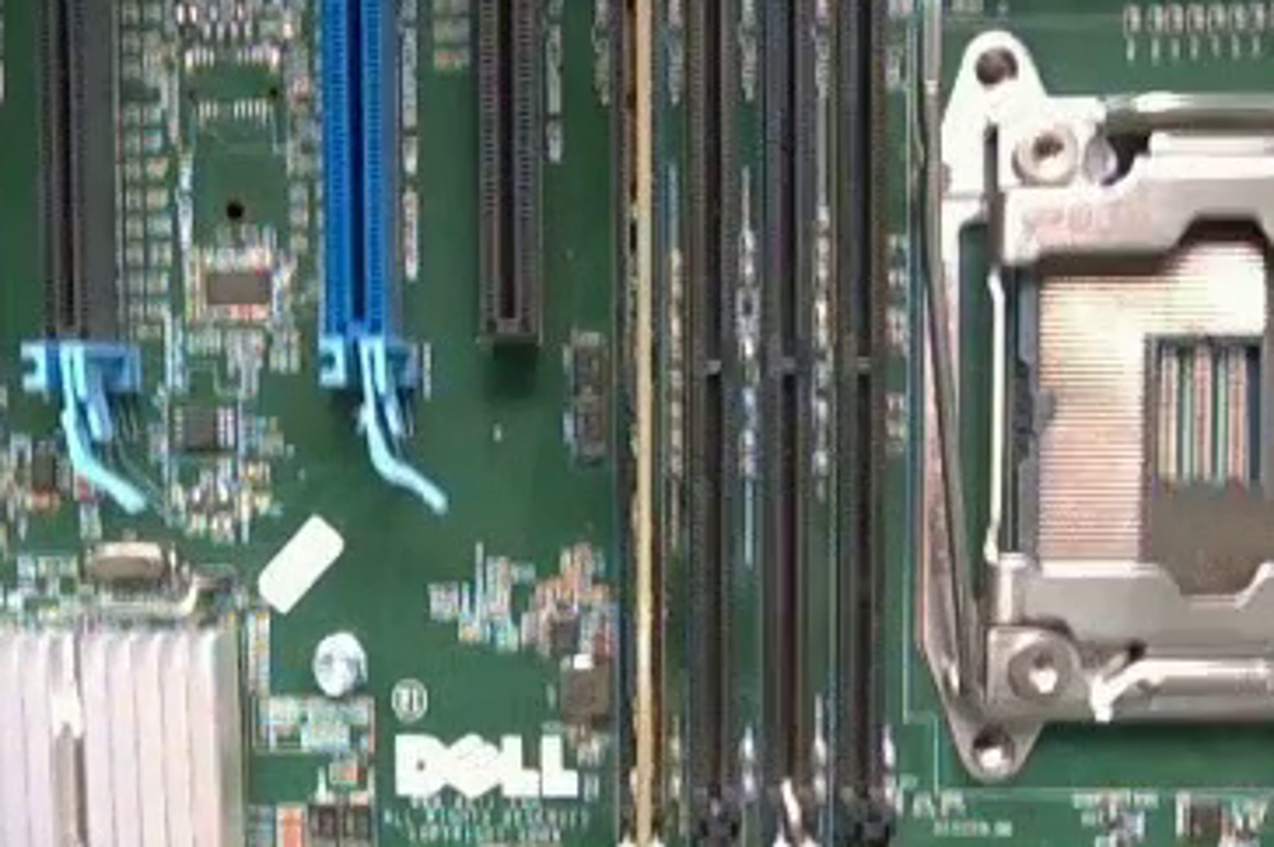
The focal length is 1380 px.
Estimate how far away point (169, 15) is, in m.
0.197
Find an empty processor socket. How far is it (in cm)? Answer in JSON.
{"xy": [1209, 414], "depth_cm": 18.8}
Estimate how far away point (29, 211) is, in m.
0.200
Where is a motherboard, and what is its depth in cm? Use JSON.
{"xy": [292, 680], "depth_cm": 20.1}
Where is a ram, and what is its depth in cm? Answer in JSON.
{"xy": [642, 292], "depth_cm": 18.0}
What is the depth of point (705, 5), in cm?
19.0
